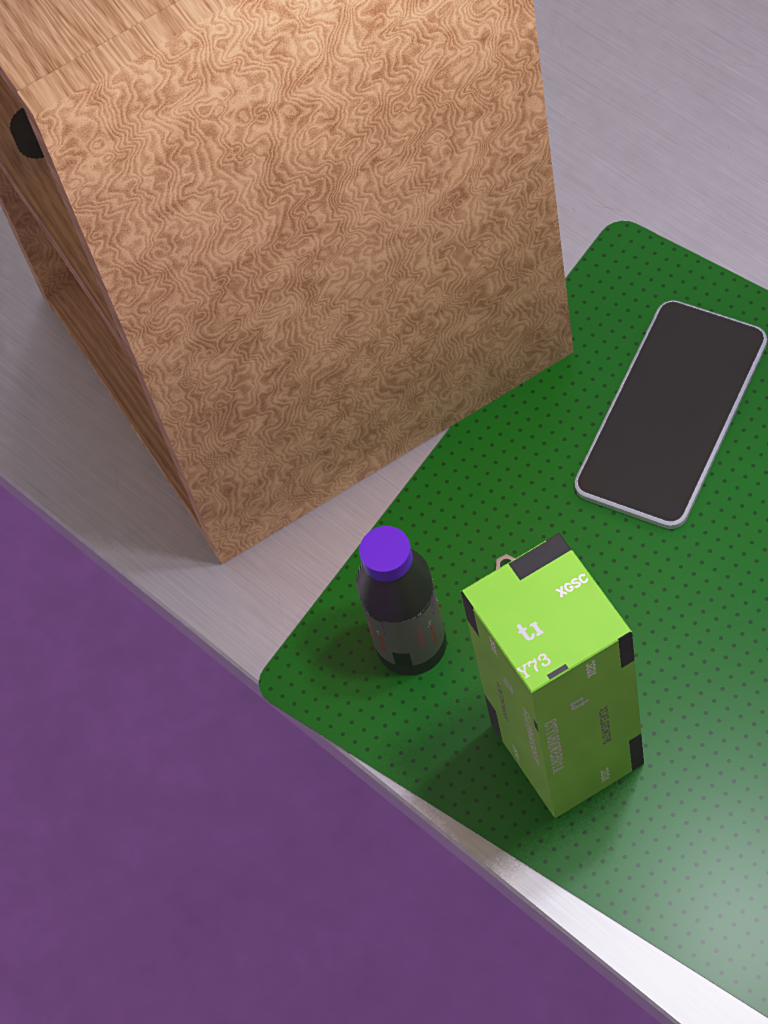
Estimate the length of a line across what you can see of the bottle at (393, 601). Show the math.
Real span ≈ 4.4 cm
Edge pixels: (364, 610), (434, 590)
Span in the image = √((434 - 364)² + (610 - 590)²) = 73 px
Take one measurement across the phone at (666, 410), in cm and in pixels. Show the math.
Real span ≈ 7.7 cm
Edge pixels: (619, 389), (724, 437)
Span in the image = √((724 - 619)² + (437 - 389)²) = 115 px
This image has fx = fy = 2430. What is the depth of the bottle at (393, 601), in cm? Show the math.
Depth = focal length × real span / span in the image = 2430 × 4.4 / 73 = 146.5 cm
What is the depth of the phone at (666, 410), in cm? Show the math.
Depth = focal length × real span / span in the image = 2430 × 7.7 / 115 = 162.7 cm
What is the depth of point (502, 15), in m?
1.307
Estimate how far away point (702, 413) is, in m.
1.586
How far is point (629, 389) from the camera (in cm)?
160.1
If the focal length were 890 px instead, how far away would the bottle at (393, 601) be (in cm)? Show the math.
Depth = focal length × real span / span in the image = 890 × 4.4 / 73 = 53.6 cm
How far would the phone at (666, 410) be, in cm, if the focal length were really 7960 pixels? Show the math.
Depth = focal length × real span / span in the image = 7960 × 7.7 / 115 = 533.0 cm
